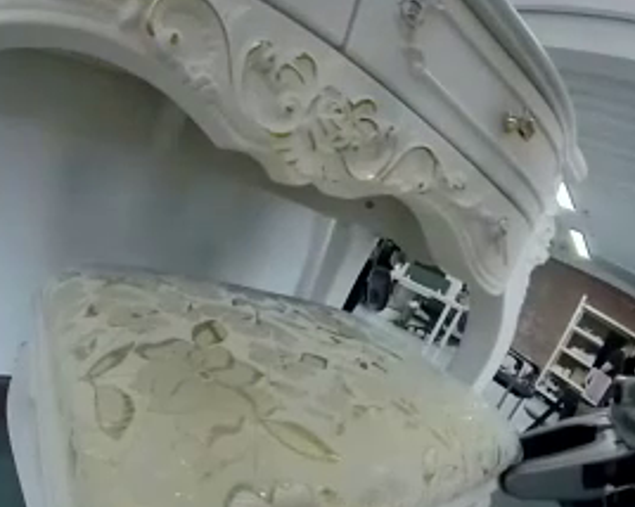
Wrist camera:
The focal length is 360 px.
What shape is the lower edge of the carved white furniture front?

It is a scalloped, curving arch.

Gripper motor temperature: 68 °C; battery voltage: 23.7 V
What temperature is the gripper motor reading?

68 °C

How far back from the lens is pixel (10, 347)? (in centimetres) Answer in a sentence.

In camera coordinates, pixel (10, 347) has a depth of 44.4 centimetres.

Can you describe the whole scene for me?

A tilted view shows a cream seat with a floral pattern in front of an ornate white piece of furniture with carved trim and drawers. A dark gripper reaches in at the lower right. Behind it is a room with shelves, a reddish-brown wall and ceiling lights.

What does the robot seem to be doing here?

Gripping or moving a cushioned seat

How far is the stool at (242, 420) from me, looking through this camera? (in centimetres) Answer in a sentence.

The range from the camera to the stool at (242, 420) is 9.8 centimetres.

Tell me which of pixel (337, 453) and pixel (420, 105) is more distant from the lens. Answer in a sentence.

Ranking pixel (337, 453) and pixel (420, 105) by depth, the farther comes out as pixel (420, 105).

